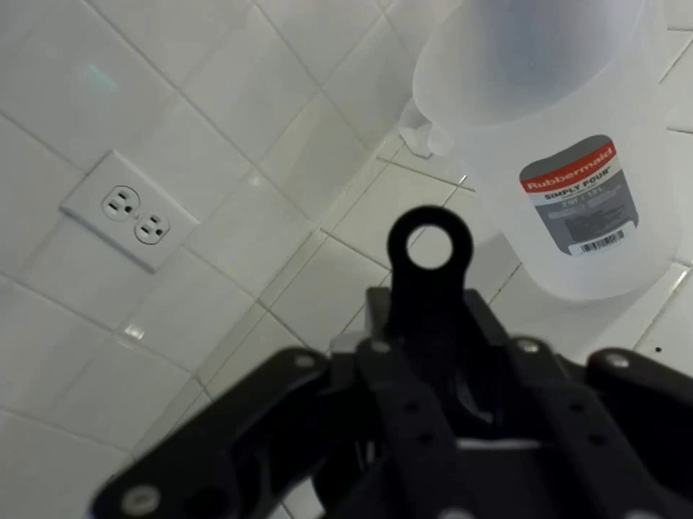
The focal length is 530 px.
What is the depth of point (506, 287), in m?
0.450
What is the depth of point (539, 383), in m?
0.105
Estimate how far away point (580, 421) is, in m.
0.093
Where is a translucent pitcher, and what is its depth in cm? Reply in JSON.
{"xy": [582, 267], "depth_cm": 36.2}
